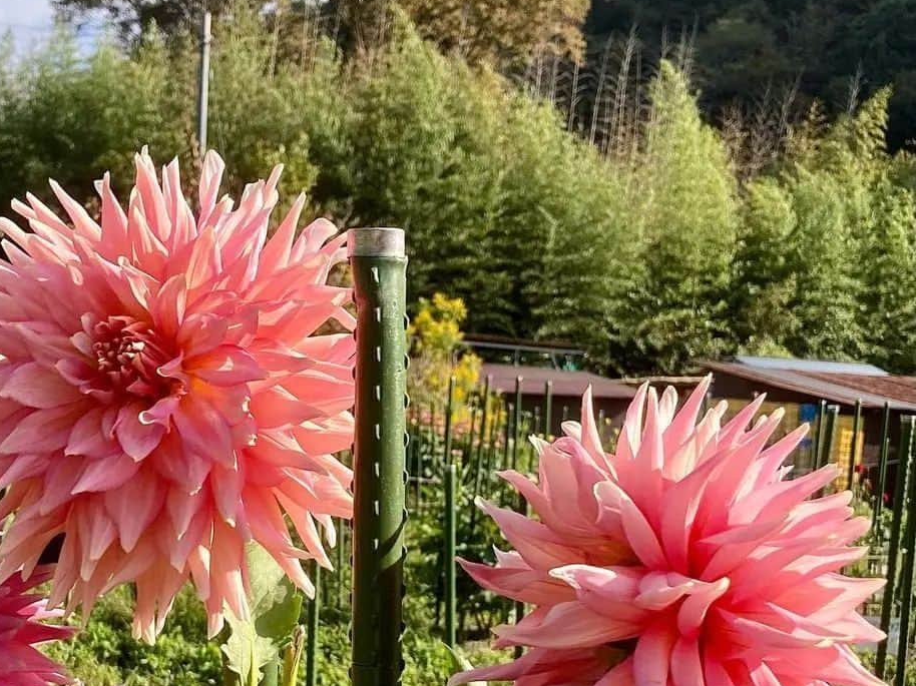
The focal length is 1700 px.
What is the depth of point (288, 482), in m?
0.683
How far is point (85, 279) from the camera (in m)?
0.673
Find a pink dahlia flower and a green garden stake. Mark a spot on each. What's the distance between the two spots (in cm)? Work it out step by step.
Pink dahlia flower: pixel (158, 392), depth ≈ 66.5 cm
Green garden stake: pixel (376, 628), depth ≈ 74.4 cm
Difference across the image ≈ 13.2 cm
Depth difference = 74.4 − 66.5 = 7.9 cm
Distance = √(difference across the image² + depth difference²) = √(13.2² + 7.9²) = 15.4 cm
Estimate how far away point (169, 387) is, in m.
0.666
